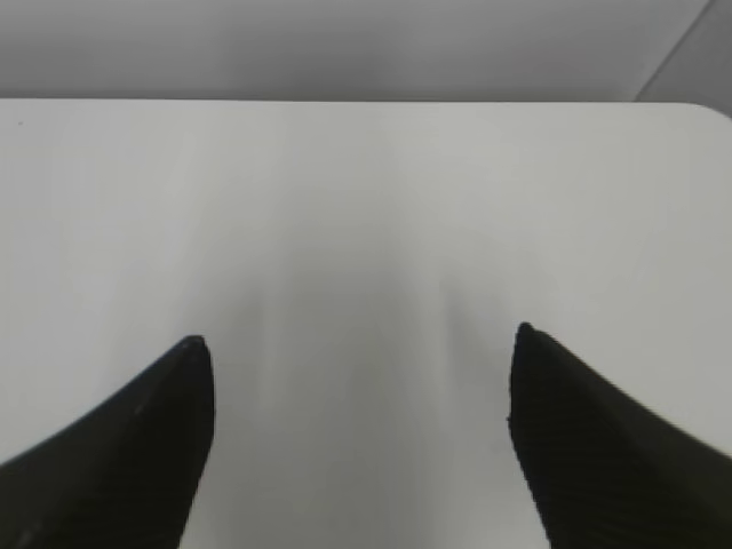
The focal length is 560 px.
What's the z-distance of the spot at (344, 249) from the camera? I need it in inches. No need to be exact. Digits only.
8

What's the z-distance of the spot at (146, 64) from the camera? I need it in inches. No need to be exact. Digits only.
11

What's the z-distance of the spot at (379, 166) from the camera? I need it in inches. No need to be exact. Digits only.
9

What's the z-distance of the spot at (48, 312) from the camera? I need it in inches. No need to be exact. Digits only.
7

